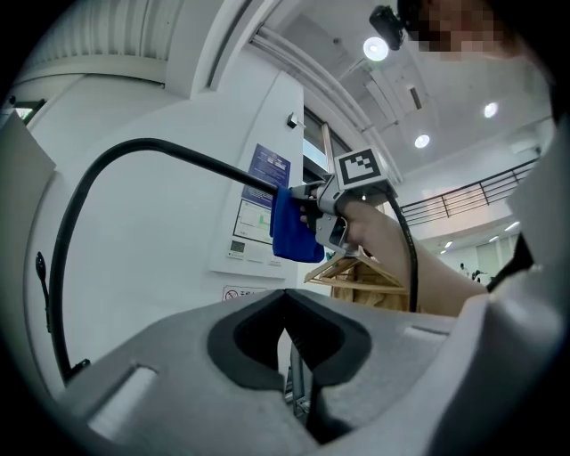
From the camera's point of view, is the spot at 367,128 more than 6500 mm away?
Answer: no
From the camera's point of view, is the cloth near 293,234 more than 200 mm away?
Answer: yes
From the camera's point of view, is the spot at 317,280 more than 1400 mm away?
Answer: no
From the camera's point of view, is the spot at 232,107 more than 600 mm away?
Answer: yes
From the camera's point of view, is the spot at 173,237 more than 320 mm away?
Answer: yes
